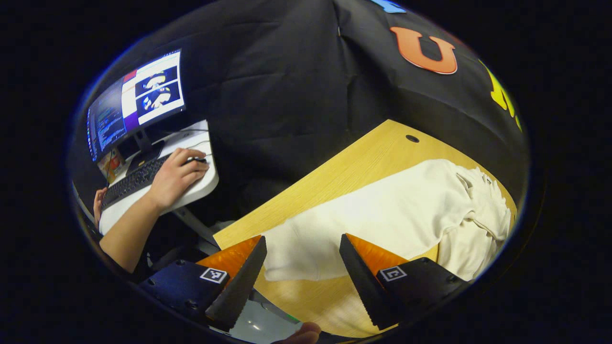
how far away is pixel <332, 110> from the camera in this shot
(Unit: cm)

The depth of pixel <332, 110> is 69.7 centimetres.

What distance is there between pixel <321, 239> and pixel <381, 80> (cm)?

A straight line from pixel <321, 239> to pixel <381, 80> would be 73.5 centimetres long.

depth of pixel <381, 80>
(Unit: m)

Pixel <381, 80> appears at a camera distance of 0.499 metres.

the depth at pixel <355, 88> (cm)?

Pixel <355, 88> appears at a camera distance of 62.6 centimetres.

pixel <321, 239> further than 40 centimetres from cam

Nope.

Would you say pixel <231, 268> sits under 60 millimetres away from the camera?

Nope.

